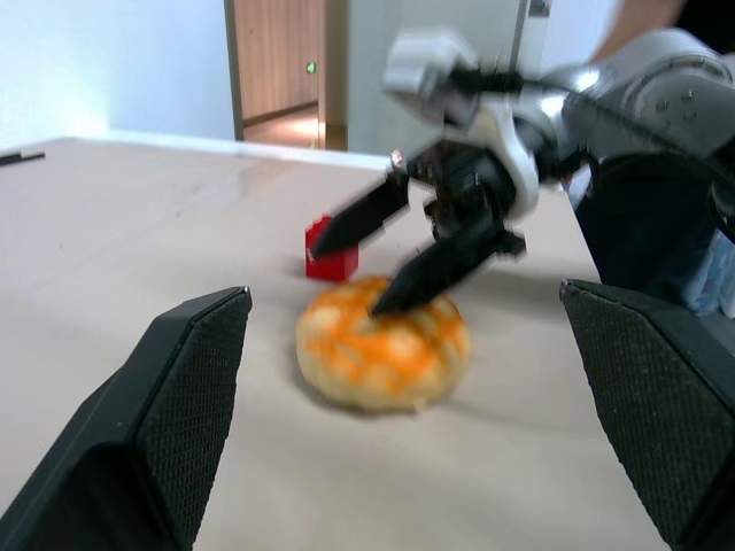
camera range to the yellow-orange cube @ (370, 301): not in the image
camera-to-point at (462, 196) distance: 22.8 cm
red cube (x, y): (332, 254)
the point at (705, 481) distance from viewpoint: 6.1 cm
